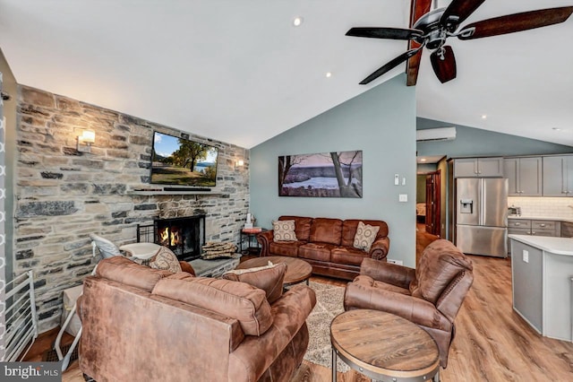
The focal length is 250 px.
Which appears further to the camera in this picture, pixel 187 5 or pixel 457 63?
pixel 457 63

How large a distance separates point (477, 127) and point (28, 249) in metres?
8.02

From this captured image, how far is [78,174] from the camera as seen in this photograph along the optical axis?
267 centimetres

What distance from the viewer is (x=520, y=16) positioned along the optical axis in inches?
66.9

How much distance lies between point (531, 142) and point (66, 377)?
8.38 metres

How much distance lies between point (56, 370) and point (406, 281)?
2947 mm

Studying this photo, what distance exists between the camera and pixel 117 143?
306 centimetres

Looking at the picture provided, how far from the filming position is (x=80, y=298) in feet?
6.01

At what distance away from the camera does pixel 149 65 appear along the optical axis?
8.36 feet

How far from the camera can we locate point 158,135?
341 centimetres

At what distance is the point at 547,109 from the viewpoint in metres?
3.90

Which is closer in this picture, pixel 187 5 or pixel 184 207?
pixel 187 5

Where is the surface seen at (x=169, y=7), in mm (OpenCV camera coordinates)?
(-972, -1523, 2039)

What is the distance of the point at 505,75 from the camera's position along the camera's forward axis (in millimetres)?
3350

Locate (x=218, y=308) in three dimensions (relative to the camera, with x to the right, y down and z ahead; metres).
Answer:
(-0.36, 0.62, 1.29)

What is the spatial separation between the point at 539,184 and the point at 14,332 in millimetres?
8383

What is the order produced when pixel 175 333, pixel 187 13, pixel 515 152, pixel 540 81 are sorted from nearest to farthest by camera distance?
pixel 175 333 < pixel 187 13 < pixel 540 81 < pixel 515 152

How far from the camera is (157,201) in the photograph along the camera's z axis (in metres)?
3.56

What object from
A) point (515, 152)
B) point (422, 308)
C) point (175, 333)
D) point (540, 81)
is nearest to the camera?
point (175, 333)

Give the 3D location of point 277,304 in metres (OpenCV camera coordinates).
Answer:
(-0.06, 0.75, 1.62)

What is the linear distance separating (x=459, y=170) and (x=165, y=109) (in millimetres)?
6184

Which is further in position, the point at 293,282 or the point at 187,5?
the point at 293,282

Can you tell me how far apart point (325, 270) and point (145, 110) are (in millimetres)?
3451
